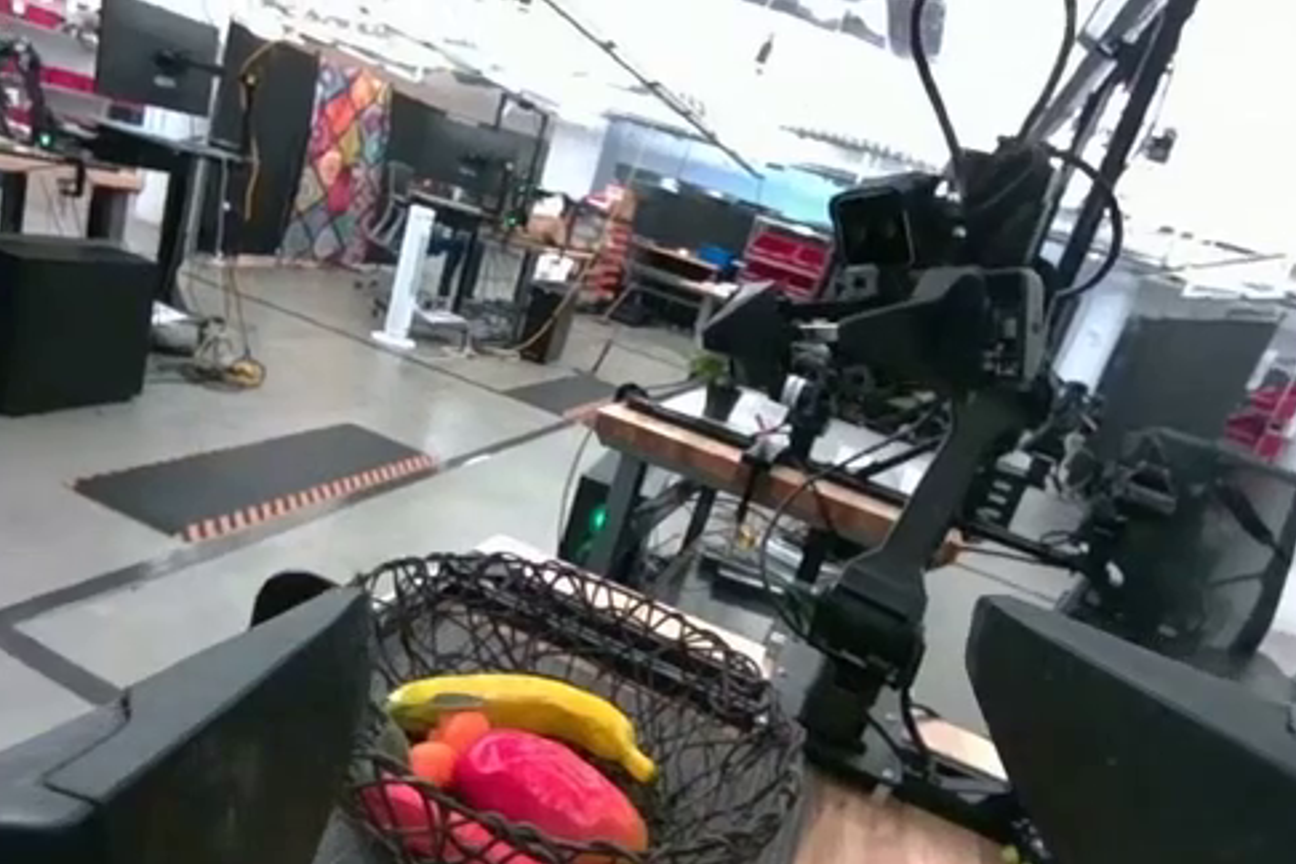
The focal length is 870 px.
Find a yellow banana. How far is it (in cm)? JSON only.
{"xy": [526, 702], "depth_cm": 59.0}
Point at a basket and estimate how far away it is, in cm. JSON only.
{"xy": [478, 612], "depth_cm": 76.8}
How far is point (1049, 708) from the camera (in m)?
0.090
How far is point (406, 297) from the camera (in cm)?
546.1
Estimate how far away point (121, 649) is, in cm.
196.8
